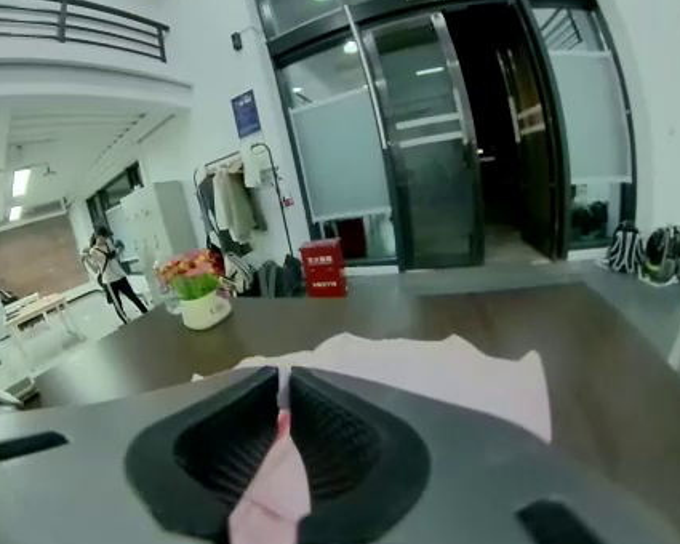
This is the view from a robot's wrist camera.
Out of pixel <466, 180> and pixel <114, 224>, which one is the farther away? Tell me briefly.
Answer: Pixel <114, 224>, it's more distant.
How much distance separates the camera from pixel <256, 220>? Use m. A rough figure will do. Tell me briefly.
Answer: The camera is 2.3 m from pixel <256, 220>.
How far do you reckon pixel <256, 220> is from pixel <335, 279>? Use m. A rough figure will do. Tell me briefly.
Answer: roughly 1.0 m
